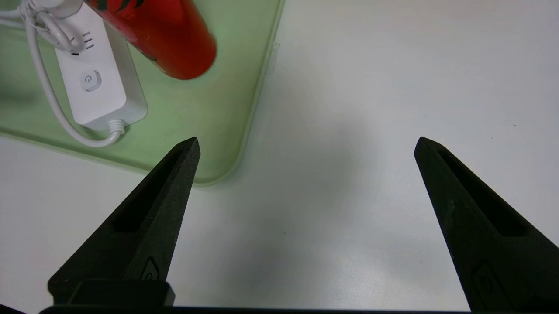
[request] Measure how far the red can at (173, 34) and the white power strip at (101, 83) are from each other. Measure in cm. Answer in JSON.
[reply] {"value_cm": 8.3}
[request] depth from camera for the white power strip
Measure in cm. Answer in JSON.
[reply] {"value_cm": 22.9}
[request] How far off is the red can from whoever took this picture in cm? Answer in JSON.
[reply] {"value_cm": 19.4}
